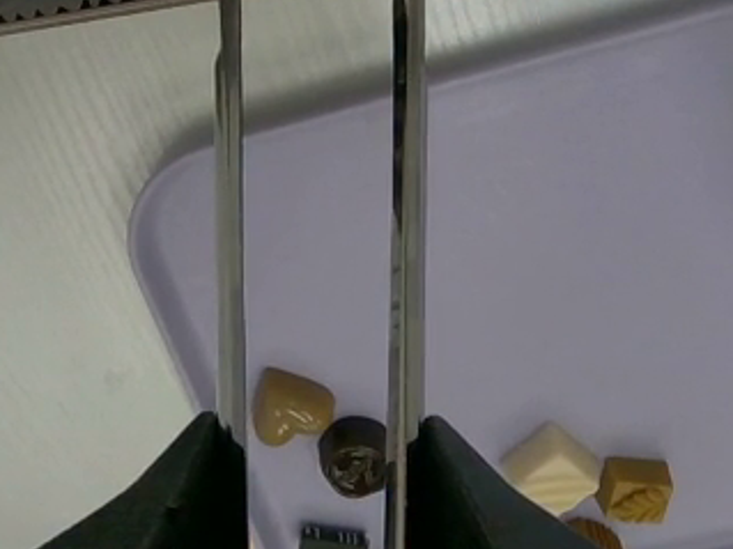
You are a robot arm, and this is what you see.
Compare pixel (150, 529) with pixel (341, 380): which one is closer to the camera?
Answer: Pretty sure it's pixel (150, 529).
Tell me the distance from the viewpoint to pixel (201, 322).
Answer: Depth: 302 mm.
What's the range from the camera to pixel (159, 437)?
Answer: Maybe 328 mm.
What's the camera's distance to pixel (704, 235)?
Answer: It's 291 mm away.
